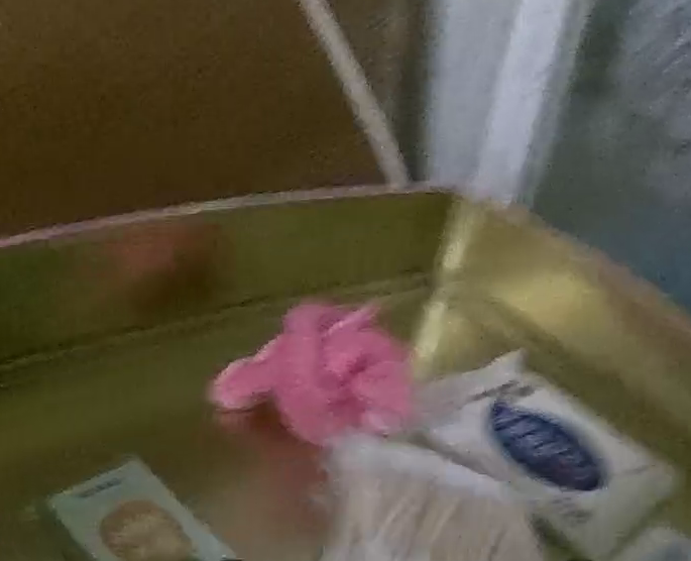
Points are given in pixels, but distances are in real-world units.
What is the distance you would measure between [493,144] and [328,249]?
0.691 ft

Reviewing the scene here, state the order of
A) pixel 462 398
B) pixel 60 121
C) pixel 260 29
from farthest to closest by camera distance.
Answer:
pixel 260 29
pixel 60 121
pixel 462 398

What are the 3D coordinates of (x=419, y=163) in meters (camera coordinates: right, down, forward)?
(0.052, -0.085, 0.538)

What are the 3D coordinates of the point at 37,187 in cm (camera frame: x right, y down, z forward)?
(-15.6, -5.1, 36.0)

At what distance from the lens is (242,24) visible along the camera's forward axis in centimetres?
38.7

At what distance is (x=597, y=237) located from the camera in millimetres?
501

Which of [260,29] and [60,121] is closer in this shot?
[60,121]

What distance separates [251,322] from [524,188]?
0.852ft

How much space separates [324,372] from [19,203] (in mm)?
193

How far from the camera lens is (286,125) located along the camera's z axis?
1.394ft

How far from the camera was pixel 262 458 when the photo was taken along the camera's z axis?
28.7cm

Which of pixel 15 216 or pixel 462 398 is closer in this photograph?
pixel 462 398

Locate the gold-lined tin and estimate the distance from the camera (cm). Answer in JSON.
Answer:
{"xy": [681, 352], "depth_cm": 32.4}

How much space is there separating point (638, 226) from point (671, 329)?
0.164 m

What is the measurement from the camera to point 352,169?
0.459 metres

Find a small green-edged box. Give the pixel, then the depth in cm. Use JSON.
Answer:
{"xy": [140, 530], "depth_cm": 23.3}

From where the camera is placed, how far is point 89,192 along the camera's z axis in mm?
376

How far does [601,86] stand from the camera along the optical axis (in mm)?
476

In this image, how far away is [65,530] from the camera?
0.756 ft
